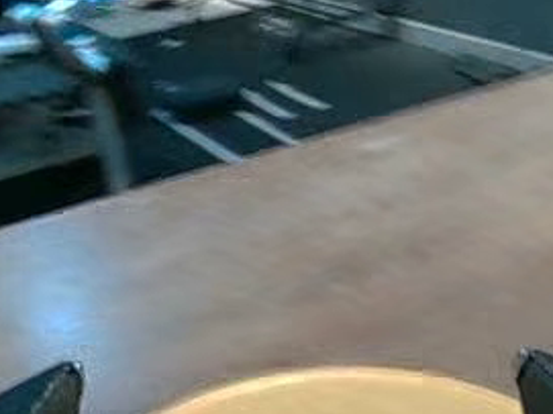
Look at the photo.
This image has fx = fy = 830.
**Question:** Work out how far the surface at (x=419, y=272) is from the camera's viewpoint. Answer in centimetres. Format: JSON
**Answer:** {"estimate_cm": 43.8}

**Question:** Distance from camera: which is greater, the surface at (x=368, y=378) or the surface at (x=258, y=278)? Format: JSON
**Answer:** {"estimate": "surface at (x=258, y=278)"}

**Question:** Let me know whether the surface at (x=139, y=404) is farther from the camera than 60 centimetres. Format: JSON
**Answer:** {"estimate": false}

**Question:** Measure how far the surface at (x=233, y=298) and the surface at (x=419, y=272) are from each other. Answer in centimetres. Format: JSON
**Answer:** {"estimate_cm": 9.8}

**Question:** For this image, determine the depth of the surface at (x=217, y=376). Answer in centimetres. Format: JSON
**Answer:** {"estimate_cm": 36.8}

